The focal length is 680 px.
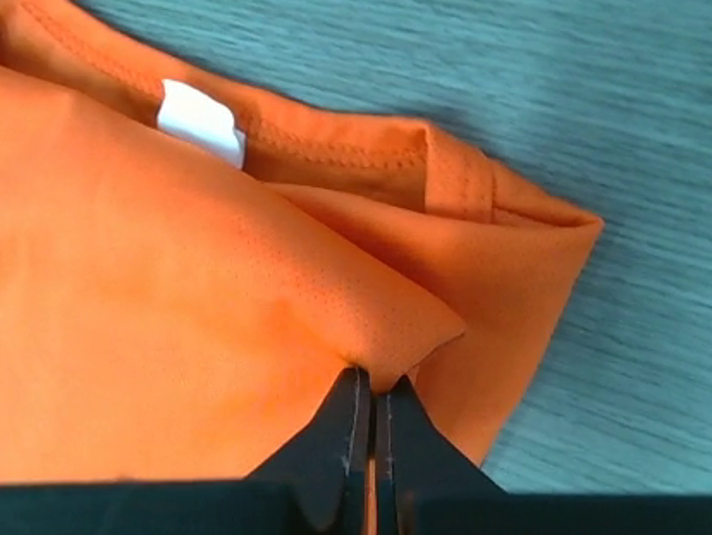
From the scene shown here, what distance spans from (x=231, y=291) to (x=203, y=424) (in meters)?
0.04

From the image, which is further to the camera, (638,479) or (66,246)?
(66,246)

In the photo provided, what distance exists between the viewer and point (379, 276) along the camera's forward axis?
14.2 centimetres

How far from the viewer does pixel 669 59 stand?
0.429 ft

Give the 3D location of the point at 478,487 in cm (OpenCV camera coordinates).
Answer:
(1.5, 2.8, 8.3)

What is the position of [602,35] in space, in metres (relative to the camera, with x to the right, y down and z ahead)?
(0.050, -0.047, 0.135)

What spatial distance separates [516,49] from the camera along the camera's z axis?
0.14 m

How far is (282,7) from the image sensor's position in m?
0.16

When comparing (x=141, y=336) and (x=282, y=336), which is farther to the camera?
(x=141, y=336)

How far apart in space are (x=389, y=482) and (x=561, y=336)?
84mm

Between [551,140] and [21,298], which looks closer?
[551,140]

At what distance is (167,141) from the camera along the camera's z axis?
0.17 metres

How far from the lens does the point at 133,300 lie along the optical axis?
181 millimetres

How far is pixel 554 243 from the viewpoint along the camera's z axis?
0.14 m

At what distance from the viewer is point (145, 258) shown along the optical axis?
0.17 metres

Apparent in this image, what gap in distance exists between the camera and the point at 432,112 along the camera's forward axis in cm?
15.4

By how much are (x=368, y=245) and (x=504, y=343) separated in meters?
0.04

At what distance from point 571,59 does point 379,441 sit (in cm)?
8.9

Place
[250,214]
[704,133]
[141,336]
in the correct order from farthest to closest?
[141,336] → [250,214] → [704,133]

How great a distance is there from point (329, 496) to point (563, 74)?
0.10m

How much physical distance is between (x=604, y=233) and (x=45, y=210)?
0.14m

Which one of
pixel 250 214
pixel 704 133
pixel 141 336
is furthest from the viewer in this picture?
pixel 141 336

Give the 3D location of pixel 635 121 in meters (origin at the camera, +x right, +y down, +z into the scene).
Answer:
(0.057, -0.030, 0.136)
